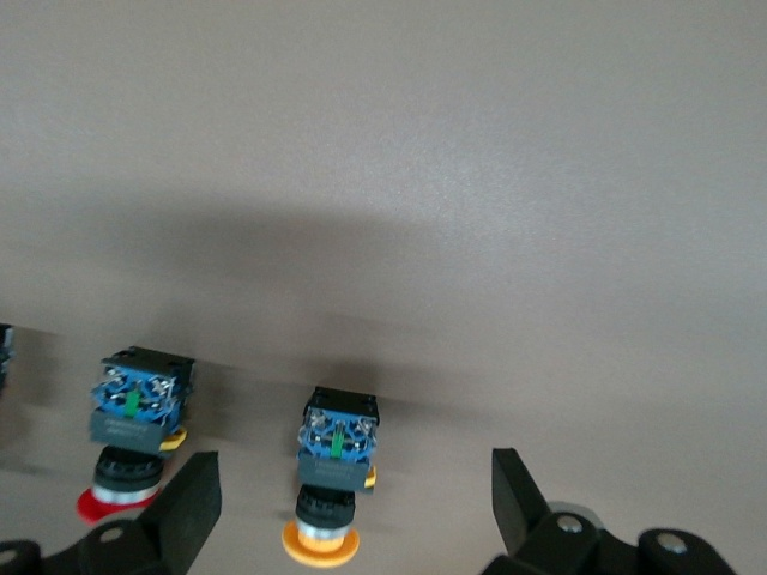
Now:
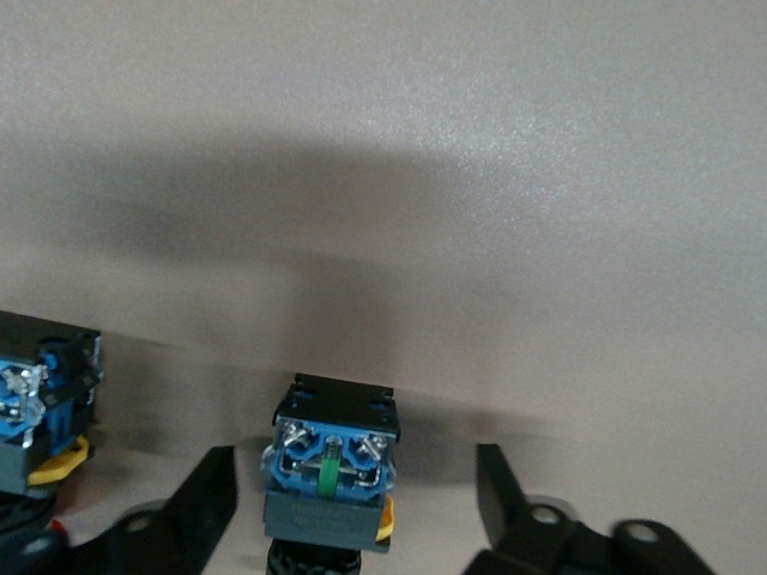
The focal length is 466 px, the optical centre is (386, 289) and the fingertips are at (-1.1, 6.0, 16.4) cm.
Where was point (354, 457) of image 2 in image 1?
[352, 433]
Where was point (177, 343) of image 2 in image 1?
[242, 367]
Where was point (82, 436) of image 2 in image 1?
[181, 426]
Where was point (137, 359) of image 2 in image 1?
[216, 378]
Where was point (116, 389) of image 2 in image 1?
[202, 397]
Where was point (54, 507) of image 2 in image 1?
[162, 471]
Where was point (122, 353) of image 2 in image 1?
[207, 374]
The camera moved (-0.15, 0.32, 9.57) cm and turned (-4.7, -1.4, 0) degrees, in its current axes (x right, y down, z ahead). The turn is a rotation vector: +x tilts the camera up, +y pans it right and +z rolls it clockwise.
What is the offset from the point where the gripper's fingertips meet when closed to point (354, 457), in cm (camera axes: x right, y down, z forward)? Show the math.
Match in image 1: (352, 433)
Lens distortion: small
Without the rotation = (352, 433) rotated by (4.7, 1.4, 0) degrees = (364, 392)
Parallax in y = 392 - 457 = -65 px
Pixels from centre = 392 - 289 = 103 px
Depth = (focal length * move down - pixels from centre * move ahead) / parallax = (466 * 0.32 - 103 * 9.57) / (-65) = (149.12 - 985.71) / (-65) = -836.59 / (-65) = 12.9 cm
Right of the camera = (x - centre x) * depth / focal length = (354 - 386) * 12.9 / 466 = -0.9 cm
Down from the camera = (y - centre y) * depth / focal length = (457 - 289) * 12.9 / 466 = 4.7 cm
Offset = (right, down, depth) - fingertips = (-0.9, 4.7, 12.9) - (-1.1, 6.0, 16.4) = (0.2, -1.3, -3.5) cm
Would closing now pinch that exact spot? maybe
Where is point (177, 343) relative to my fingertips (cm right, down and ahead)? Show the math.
Match in image 1: (242, 367)
Lens distortion: small
Without the rotation = (242, 367) rotated by (4.7, 1.4, 0) degrees = (256, 328)
Parallax in x = 256 - 177 = 79 px
Pixels from centre = 256 - 386 = -130 px
Depth = (focal length * move right - pixels from centre * move ahead) / parallax = (466 * (-0.15) - (-130) * 9.57) / 79 = (-69.9 - (-1244.1)) / 79 = 1174.2 / 79 = 14.9 cm
Right of the camera = (x - centre x) * depth / focal length = (177 - 386) * 14.9 / 466 = -6.7 cm
Down from the camera = (y - centre y) * depth / focal length = (343 - 289) * 14.9 / 466 = 1.7 cm
Offset = (right, down, depth) - fingertips = (-6.7, 1.7, 14.9) - (-1.1, 6.0, 16.4) = (-5.6, -4.3, -1.5) cm
Would closing now pinch that exact spot? no
